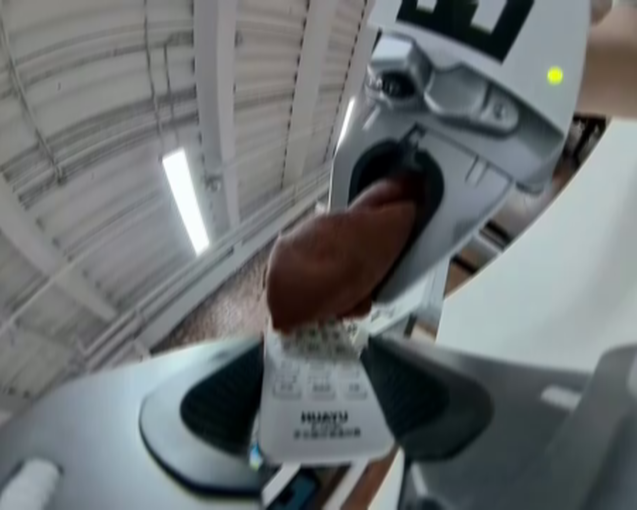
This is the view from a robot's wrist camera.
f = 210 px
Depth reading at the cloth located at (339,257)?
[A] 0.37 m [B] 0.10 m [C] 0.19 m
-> B
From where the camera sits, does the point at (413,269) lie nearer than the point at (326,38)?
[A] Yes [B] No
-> A
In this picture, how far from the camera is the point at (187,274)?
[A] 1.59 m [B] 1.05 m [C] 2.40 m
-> C
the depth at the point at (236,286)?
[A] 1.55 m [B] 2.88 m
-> B
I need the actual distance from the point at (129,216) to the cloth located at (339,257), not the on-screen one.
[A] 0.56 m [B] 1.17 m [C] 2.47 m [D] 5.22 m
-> C
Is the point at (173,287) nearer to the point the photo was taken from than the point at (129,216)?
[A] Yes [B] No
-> B
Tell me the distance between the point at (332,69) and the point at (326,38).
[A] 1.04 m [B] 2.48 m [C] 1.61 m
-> A
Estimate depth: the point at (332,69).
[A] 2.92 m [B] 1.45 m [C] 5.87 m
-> A
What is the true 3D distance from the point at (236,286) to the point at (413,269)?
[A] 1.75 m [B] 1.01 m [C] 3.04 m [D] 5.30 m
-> C
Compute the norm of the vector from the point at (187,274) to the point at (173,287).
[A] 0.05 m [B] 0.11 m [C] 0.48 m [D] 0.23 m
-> D
